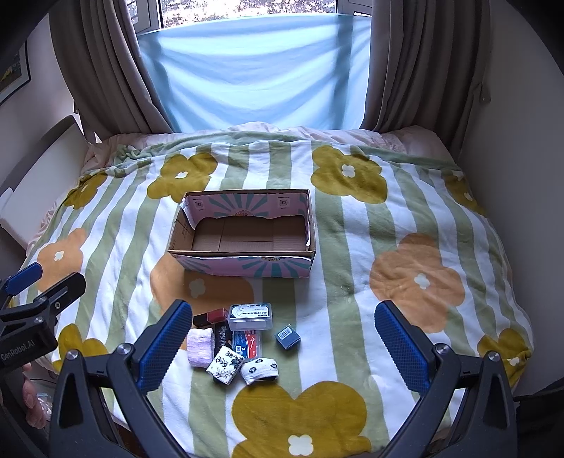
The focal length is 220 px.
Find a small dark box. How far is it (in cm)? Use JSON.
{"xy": [287, 336], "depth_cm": 38.9}
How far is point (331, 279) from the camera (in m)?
0.491
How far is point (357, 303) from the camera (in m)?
0.457
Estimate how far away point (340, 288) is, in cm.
48.2
